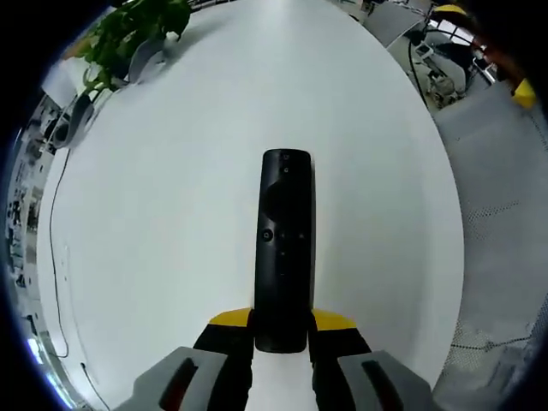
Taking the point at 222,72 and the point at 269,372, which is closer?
the point at 269,372

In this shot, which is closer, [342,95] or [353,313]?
[353,313]

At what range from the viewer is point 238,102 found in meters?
0.158

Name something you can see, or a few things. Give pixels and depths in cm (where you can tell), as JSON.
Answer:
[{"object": "glossy white oval table", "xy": [171, 214], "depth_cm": 13.6}, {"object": "slim black rectangular remote control", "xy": [285, 248], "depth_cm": 11.1}, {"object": "green leafy potted plant", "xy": [128, 34]}]

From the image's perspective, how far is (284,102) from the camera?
15.6 cm

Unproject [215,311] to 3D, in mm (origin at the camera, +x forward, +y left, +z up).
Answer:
(120, 52, -71)

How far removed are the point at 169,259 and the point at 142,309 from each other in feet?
0.220

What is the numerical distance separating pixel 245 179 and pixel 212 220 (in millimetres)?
41

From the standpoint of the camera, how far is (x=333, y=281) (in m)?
0.124

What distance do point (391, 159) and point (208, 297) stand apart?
0.200 meters

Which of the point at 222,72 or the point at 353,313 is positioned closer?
the point at 353,313

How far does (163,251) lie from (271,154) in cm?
11.9

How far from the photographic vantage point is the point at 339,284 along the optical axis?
123 mm

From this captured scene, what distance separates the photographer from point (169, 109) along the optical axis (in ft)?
0.533

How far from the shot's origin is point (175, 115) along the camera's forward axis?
0.159 metres

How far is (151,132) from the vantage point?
15.6 centimetres

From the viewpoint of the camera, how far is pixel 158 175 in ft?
0.470

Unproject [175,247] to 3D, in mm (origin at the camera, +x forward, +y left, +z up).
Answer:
(130, 90, -23)
